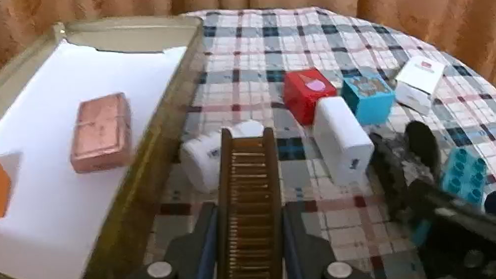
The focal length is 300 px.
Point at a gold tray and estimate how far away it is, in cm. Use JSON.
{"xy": [143, 163], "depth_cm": 16.1}
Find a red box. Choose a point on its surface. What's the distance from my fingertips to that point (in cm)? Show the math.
Where the fingertips would meet: pixel (248, 215), depth ≈ 13.1 cm
Red box: pixel (307, 94), depth ≈ 23.5 cm
Forward = object depth − fingertip depth = 23.5 − 13.1 = 10.4 cm
Right of the fingertips ≈ 4.7 cm
Down from the fingertips ≈ -6.8 cm
Distance = √(forward² + right² + down²) = √(10.4² + 4.7² + (-6.8)²) = 13.3 cm
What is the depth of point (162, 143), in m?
0.192
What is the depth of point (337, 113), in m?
0.205
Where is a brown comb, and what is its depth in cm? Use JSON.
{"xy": [249, 234], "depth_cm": 10.4}
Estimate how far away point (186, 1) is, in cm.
48.9
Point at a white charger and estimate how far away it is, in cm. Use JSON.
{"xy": [345, 141], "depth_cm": 18.5}
